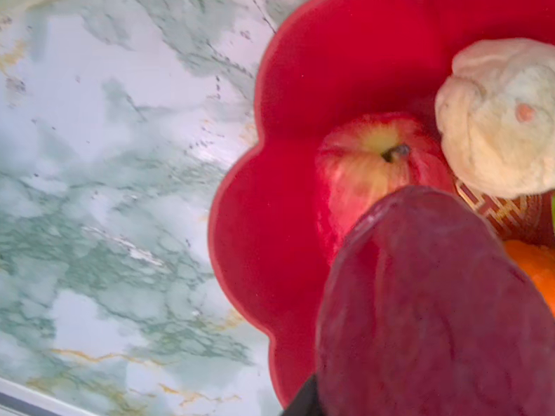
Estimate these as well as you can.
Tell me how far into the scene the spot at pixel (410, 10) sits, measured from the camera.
18 cm.

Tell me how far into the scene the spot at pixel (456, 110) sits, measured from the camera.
17 cm.

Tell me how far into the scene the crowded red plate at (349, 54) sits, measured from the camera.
20 cm.

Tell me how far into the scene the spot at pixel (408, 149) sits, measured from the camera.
19 cm.

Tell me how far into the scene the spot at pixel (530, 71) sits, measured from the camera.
15 cm.

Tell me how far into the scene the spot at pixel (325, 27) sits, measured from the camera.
19 cm.

